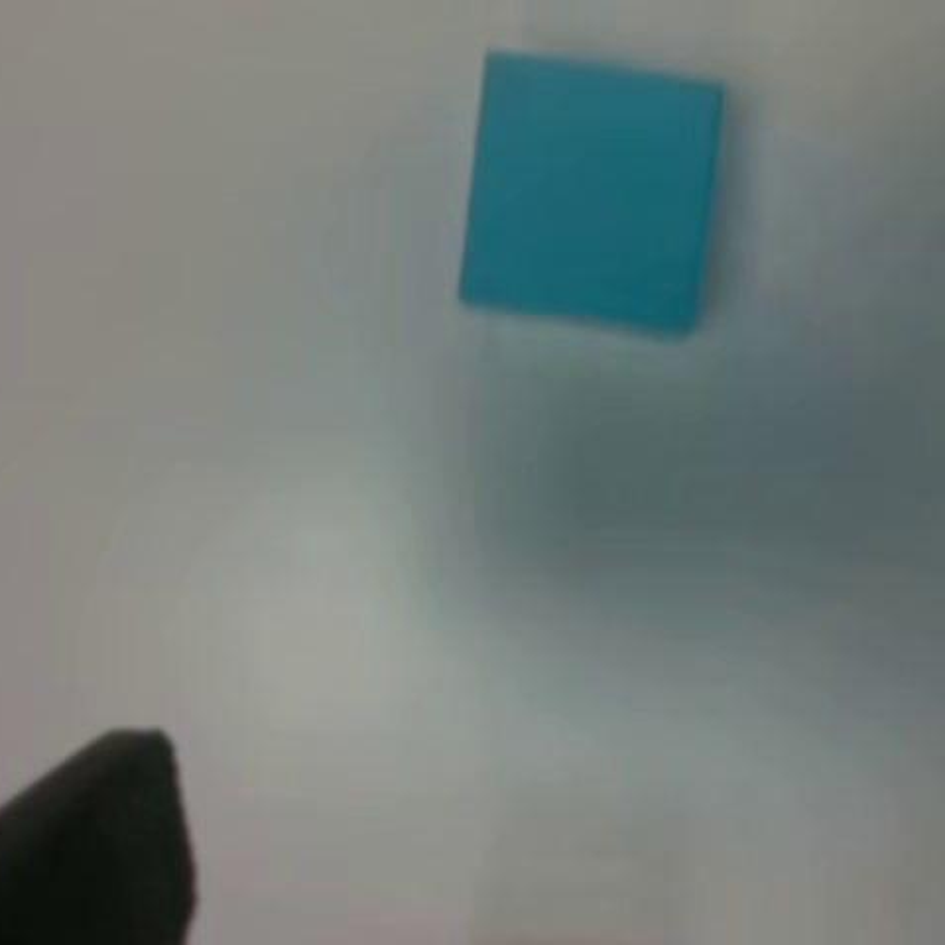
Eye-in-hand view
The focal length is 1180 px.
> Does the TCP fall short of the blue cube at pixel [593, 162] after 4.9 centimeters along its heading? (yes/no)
Yes.
